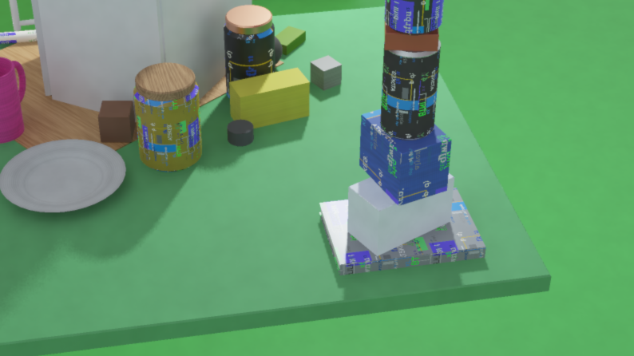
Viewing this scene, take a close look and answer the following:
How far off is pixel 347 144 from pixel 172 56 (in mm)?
284

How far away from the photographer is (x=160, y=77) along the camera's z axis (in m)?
1.586

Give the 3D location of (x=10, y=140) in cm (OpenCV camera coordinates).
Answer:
(-44.7, -5.5, 168.9)

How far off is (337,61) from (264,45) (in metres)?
0.151

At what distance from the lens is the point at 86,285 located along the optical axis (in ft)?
4.718

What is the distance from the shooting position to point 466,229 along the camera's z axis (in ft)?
4.947

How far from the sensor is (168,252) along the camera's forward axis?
1.491 metres

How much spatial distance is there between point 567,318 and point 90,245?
4.466 ft

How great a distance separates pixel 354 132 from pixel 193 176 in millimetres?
255

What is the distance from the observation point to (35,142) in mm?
1688

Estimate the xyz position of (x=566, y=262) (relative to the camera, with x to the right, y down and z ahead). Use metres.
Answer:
(0.580, 0.196, 2.702)

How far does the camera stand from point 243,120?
170.3cm

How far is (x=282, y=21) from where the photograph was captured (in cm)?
199.6

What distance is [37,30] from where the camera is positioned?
5.645ft

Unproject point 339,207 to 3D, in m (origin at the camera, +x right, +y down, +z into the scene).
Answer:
(0.030, 0.039, 1.544)

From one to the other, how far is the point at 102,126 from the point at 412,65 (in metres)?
0.541

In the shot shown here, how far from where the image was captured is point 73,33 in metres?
1.690
